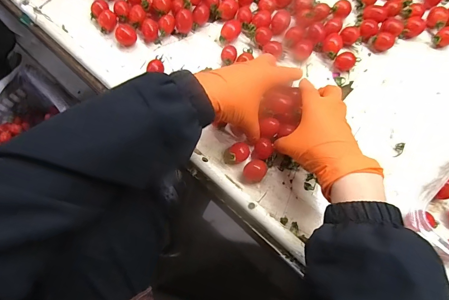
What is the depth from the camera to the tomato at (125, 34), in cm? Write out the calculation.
Edges: (125, 23), (125, 48)
Real span across the line of sight ≈ 3.5 cm
Apparent span = 48 - 23 = 25 px
Focal length ≈ 290 px
Distance = focal length × real span / apparent span = 290 × 3.5 / 25 = 40.6 cm
